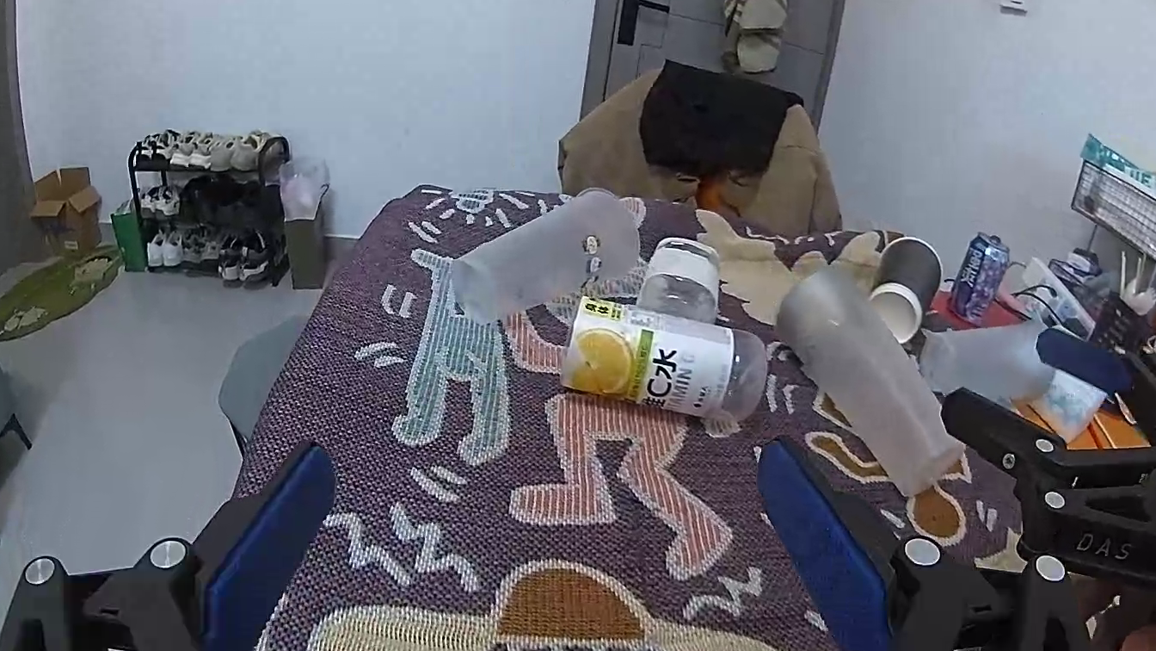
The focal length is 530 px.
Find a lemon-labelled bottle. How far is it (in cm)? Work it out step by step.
Pixel: (703, 369)
Endpoints: (657, 407), (676, 317)
Size in the image = sqrt((676 - 657)^2 + (407 - 317)^2) = 92 px
True size: about 5.9 cm
Depth = focal length * true size / size in the image = 530 * 5.9 / 92 = 34.0 cm
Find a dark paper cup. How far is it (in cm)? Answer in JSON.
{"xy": [908, 273], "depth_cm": 46.7}
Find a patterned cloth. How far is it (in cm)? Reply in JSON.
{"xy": [544, 634], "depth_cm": 20.6}
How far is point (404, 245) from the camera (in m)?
0.477
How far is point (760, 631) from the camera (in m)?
0.209
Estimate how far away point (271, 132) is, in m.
1.684
